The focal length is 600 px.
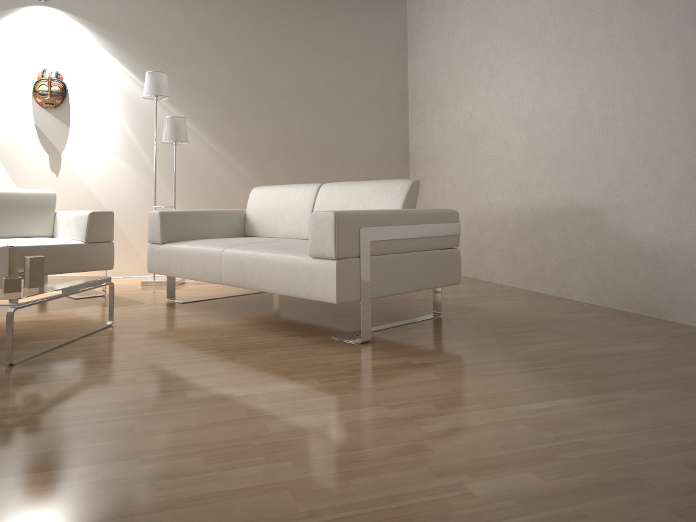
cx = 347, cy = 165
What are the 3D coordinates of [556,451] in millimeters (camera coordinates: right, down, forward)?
(508, 697, 1452)

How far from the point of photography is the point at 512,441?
1518 mm

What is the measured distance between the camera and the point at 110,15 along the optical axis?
5160 millimetres

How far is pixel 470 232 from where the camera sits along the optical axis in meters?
4.86

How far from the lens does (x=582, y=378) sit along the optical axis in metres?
2.05

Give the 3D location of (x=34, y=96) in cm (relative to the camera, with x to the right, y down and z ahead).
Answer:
(-259, -57, 491)

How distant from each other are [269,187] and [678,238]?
2.43m

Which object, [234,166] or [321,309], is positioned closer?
[321,309]

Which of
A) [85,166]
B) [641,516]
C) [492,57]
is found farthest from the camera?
[85,166]

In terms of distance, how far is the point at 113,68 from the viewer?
202 inches

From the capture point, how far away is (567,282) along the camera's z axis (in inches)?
148

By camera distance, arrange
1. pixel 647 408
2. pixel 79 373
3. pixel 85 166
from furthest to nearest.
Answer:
pixel 85 166 > pixel 79 373 > pixel 647 408

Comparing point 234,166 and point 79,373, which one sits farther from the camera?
point 234,166

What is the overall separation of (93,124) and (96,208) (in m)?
0.72

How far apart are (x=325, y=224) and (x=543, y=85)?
2.17 metres

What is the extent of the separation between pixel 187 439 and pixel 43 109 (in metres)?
4.16

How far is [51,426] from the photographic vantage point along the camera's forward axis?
1.65 metres

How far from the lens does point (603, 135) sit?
11.4 ft

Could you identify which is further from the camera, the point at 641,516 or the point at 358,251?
the point at 358,251

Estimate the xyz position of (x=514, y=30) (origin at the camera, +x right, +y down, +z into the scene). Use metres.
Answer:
(1.21, -0.98, 4.32)

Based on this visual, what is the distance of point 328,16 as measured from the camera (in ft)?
19.1

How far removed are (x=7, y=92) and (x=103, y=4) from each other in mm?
1082

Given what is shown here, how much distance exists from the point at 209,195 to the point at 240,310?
209 cm
